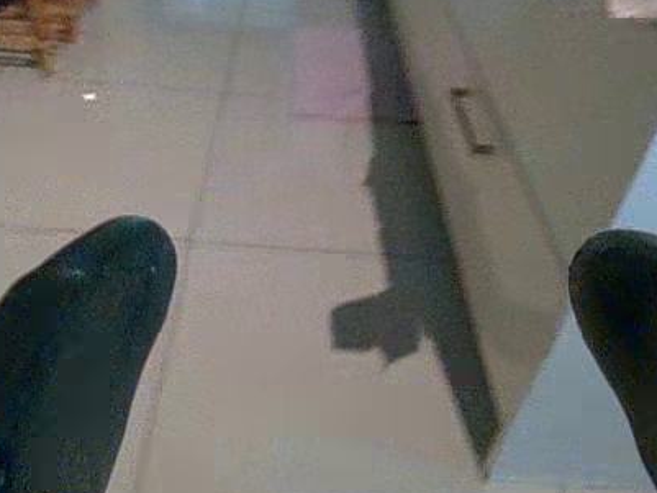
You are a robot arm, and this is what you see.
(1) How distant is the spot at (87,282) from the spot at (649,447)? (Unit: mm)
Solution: 72
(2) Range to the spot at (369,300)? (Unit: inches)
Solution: 44.6
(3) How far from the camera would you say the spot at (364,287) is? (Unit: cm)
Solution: 115.4
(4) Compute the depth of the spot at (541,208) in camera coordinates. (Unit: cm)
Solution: 76.8
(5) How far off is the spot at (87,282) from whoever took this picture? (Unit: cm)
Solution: 7.8
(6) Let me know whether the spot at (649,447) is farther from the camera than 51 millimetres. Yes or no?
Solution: yes
